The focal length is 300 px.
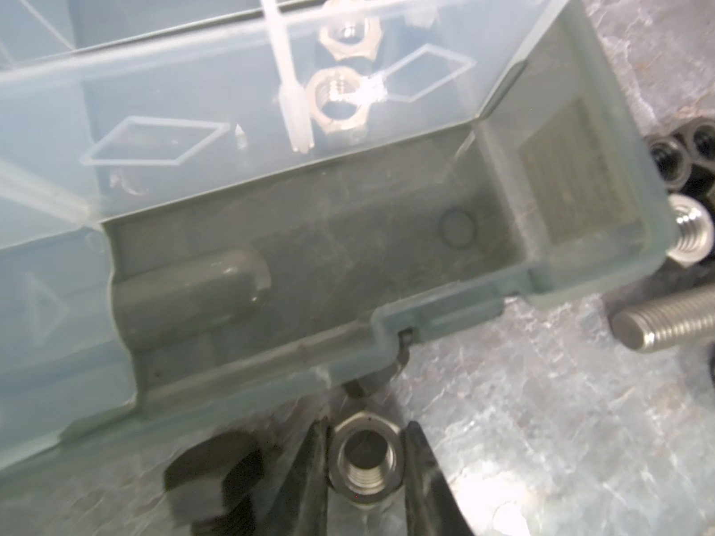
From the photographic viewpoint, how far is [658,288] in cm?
11.4

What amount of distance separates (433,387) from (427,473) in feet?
0.120

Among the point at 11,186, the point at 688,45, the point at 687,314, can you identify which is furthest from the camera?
the point at 688,45

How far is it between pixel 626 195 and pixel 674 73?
117 millimetres

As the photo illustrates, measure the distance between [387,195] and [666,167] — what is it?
11.0cm

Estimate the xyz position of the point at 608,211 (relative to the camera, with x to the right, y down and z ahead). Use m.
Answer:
(0.065, -0.014, 0.075)

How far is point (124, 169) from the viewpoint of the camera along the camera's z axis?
0.273 feet

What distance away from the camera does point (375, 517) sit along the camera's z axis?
98 millimetres

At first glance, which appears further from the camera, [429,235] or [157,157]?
[429,235]

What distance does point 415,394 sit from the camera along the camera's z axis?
104 mm

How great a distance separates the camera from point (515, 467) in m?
0.102

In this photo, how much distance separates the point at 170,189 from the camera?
0.099 m

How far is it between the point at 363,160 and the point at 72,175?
0.280 ft

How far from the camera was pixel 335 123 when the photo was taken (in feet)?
0.304

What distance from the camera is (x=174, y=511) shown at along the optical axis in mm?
77

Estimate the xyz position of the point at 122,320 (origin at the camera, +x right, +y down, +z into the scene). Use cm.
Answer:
(-7.6, 1.6, 9.9)

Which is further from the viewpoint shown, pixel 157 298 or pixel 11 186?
pixel 157 298

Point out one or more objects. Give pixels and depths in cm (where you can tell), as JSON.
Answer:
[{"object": "table", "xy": [531, 441], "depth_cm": 10.3}, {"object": "organizer box", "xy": [438, 315]}, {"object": "silver nut", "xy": [363, 457], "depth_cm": 9.7}]
